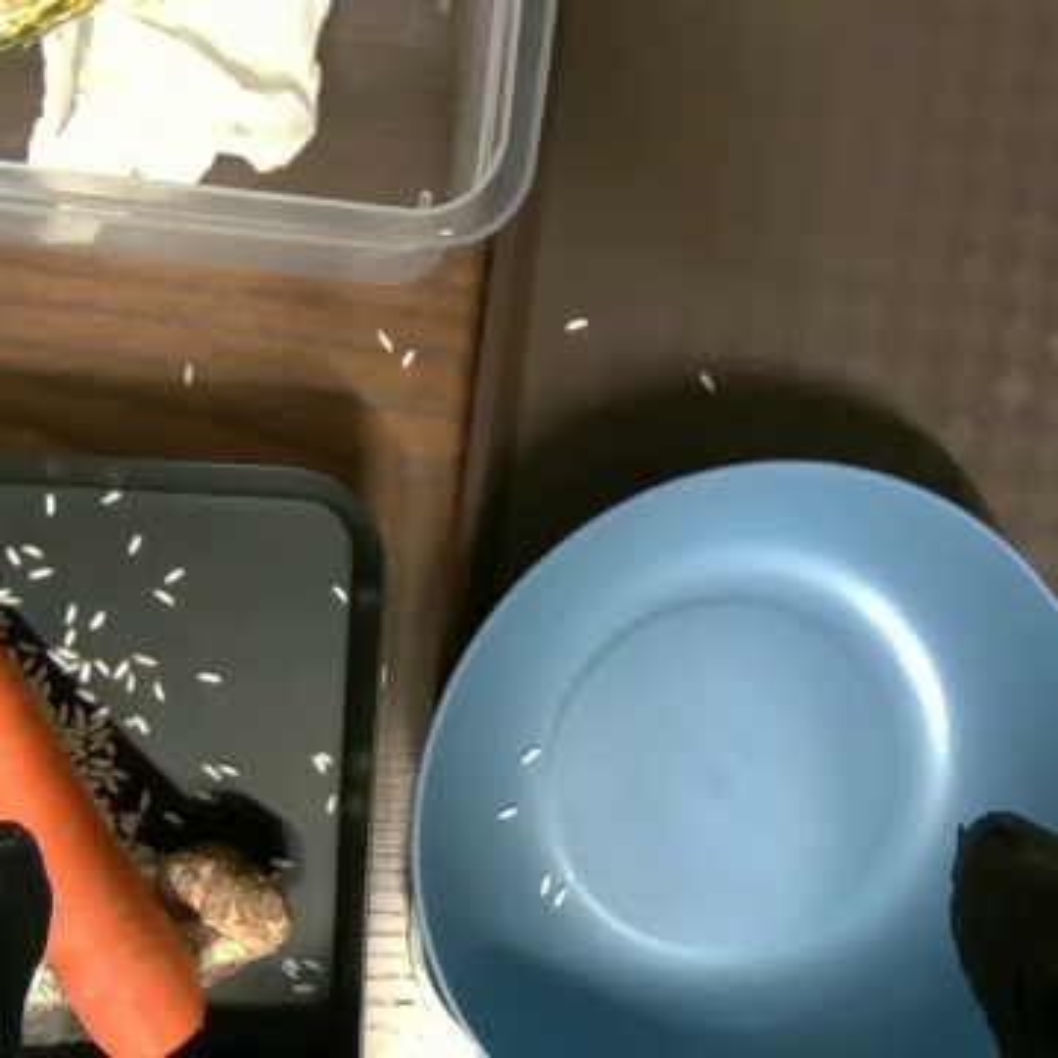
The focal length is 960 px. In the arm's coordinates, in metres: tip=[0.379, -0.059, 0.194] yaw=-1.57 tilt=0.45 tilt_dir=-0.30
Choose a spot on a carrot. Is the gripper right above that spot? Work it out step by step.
Carrot: pixel (119, 950)
Going straight down, the gripper lands at: (402, 622)
Error right in the picture ≈ -0.073 m
Error up in the picture ≈ -0.079 m
Picture right, in the arm's axes = (cos(yaw), sin(yaw)) = (cos(-1.57), sin(-1.57)) = (0.001, -1.000)
Picture up, in the arm's axes = (-sin(yaw), cos(yaw)) = (1.000, 0.001)
Move = error right · picture right + error up · picture up = -0.073 · (0.001, -1.000) + (-0.079) · (1.000, 0.001) = (-0.079, 0.073) m
Target = tip + move = (0.379, -0.059) + (-0.079, 0.073) = (0.300, 0.014) m
Length of the move = √((-0.079)² + 0.073²) = 0.108 m
Lined up (within 0.02 m)? 0.108 ≥ 0.02, so no
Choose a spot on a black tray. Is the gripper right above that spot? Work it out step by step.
Black tray: pixel (268, 533)
Going straight down, the gripper lands at: (402, 622)
Error right in the picture ≈ -0.040 m
Error up in the picture ≈ 0.027 m
Picture right, in the arm's axes = (cos(yaw), sin(yaw)) = (cos(-1.57), sin(-1.57)) = (0.001, -1.000)
Picture up, in the arm's axes = (-sin(yaw), cos(yaw)) = (1.000, 0.001)
Move = error right · picture right + error up · picture up = -0.040 · (0.001, -1.000) + 0.027 · (1.000, 0.001) = (0.027, 0.040) m
Target = tip + move = (0.379, -0.059) + (0.027, 0.040) = (0.406, -0.019) m
Length of the move = √(0.027² + 0.040²) = 0.048 m
Lined up (within 0.02 m)? 0.048 ≥ 0.02, so no
